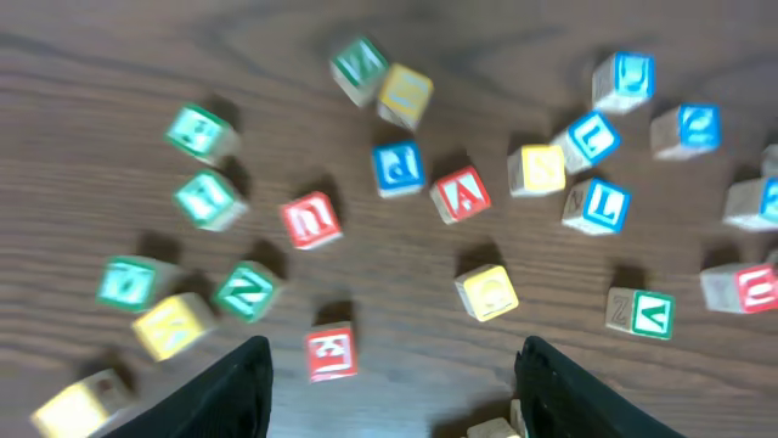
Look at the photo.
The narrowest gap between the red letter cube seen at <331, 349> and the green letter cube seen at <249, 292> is 30 mm.
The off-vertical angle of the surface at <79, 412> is 89°.
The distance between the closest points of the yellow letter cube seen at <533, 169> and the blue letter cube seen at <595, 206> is 13 mm.
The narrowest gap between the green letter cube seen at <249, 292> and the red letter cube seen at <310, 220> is 23 mm.
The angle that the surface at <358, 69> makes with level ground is 2°.
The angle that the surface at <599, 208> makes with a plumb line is 90°.
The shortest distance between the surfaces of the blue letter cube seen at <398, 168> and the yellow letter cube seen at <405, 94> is 12 mm.
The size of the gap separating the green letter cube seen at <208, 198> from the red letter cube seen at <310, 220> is 27 mm.
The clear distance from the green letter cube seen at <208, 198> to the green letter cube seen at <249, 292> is 30 mm.
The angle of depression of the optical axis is 83°.
